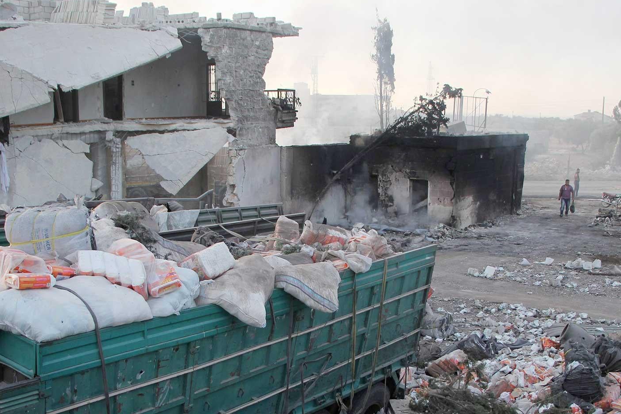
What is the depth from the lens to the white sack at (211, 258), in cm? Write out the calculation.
Edges: (182, 266), (224, 242)
Actual size parallel to the image plane ~ 35.1 cm
Size in the image = sqrt((224 - 182)**2 + (266 - 242)**2) = 48 px
Focal length ~ 700 px
Depth = focal length * actual size / size in the image = 700 * 35.1 / 48 = 511.9 cm
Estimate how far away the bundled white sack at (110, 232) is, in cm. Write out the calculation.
Edges: (93, 235), (129, 235)
Actual size parallel to the image plane ~ 27.2 cm
Size in the image = 129 - 93 = 36 px
Depth = focal length * actual size / size in the image = 700 * 27.2 / 36 = 528.9 cm
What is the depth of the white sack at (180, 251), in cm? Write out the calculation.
Edges: (154, 244), (201, 250)
Actual size parallel to the image plane ~ 38.5 cm
Size in the image = sqrt((201 - 154)**2 + (250 - 244)**2) = 47 px
Depth = focal length * actual size / size in the image = 700 * 38.5 / 47 = 573.4 cm
